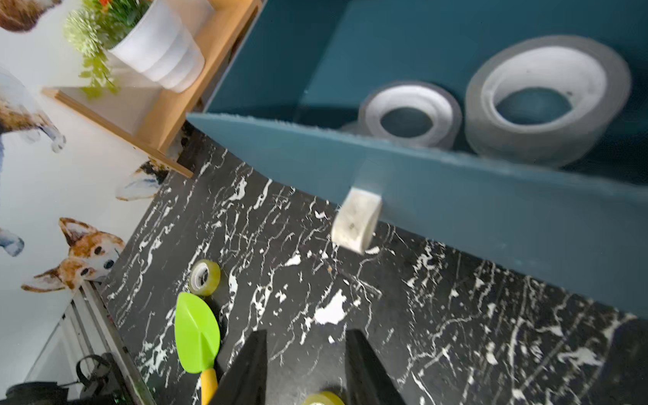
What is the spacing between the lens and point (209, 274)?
358 millimetres

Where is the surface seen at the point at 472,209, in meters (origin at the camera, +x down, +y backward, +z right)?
(0.002, -0.072, 0.039)

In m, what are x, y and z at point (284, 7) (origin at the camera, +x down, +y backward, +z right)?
(-0.111, -0.153, -0.025)

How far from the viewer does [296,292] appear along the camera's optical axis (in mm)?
305

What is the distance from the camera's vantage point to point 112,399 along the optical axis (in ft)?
1.113

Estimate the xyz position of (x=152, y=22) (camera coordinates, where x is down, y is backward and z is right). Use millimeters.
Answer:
(-263, -380, -269)

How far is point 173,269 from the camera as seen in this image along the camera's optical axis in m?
0.417

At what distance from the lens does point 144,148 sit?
1.374 ft

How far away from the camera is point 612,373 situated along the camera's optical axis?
0.187 meters

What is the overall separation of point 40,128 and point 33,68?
0.092m

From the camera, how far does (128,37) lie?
0.372 meters

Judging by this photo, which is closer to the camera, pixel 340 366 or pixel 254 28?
pixel 254 28

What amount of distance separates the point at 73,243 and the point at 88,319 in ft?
0.491

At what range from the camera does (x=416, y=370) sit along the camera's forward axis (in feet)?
0.757

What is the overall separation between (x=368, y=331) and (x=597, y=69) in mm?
234

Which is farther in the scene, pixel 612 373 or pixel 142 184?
pixel 142 184

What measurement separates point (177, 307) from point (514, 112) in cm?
41.8

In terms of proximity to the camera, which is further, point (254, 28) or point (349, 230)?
point (254, 28)

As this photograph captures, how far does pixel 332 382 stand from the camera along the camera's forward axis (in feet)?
0.837

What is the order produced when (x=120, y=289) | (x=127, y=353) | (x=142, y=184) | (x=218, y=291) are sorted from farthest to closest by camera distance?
(x=142, y=184) > (x=120, y=289) > (x=127, y=353) > (x=218, y=291)

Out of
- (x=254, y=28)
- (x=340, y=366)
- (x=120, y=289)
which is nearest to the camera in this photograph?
(x=254, y=28)

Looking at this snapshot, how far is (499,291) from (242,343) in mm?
275

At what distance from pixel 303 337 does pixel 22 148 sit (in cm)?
55.5
